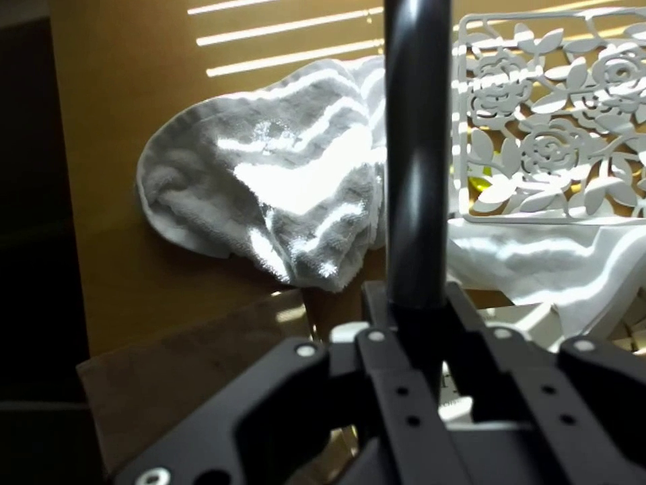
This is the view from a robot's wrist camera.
<question>Which is closest to the camera between the surface at (636, 372) and the surface at (503, 107)?</question>
<answer>The surface at (636, 372) and the surface at (503, 107) differ in depth, and the closer of them is the surface at (636, 372).</answer>
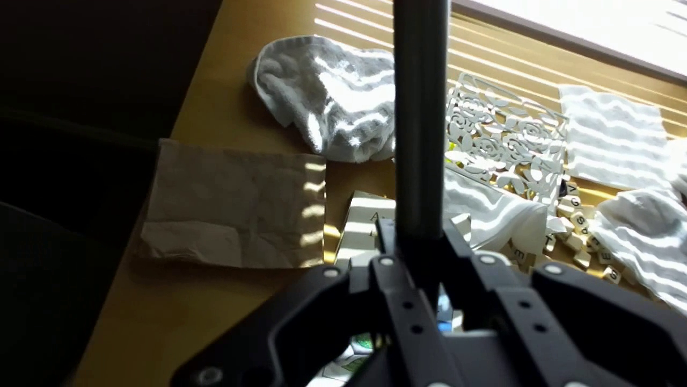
<question>Which is closest to the camera between the surface at (10, 333) and the surface at (94, 65)?</question>
<answer>The surface at (10, 333) and the surface at (94, 65) differ in depth, and the closer of them is the surface at (10, 333).</answer>
